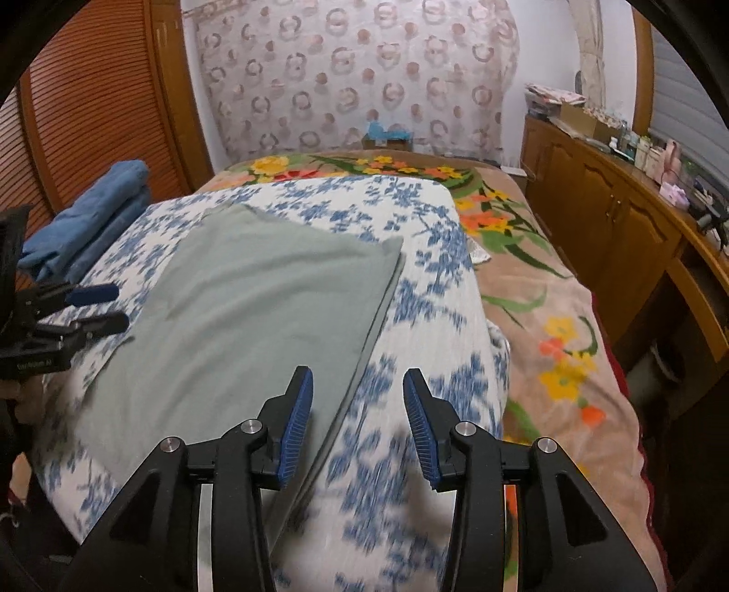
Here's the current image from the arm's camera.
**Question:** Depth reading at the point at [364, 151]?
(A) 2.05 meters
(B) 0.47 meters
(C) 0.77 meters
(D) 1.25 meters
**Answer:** D

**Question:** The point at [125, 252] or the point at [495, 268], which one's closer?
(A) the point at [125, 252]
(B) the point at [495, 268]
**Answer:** A

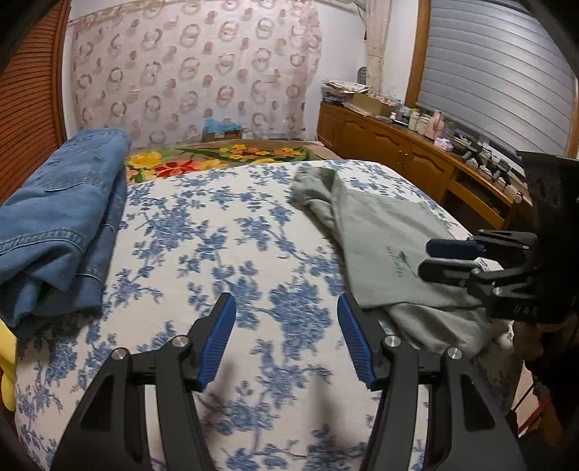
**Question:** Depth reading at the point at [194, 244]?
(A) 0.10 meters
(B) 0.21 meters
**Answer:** B

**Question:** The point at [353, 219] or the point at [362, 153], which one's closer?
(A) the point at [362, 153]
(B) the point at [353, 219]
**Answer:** B

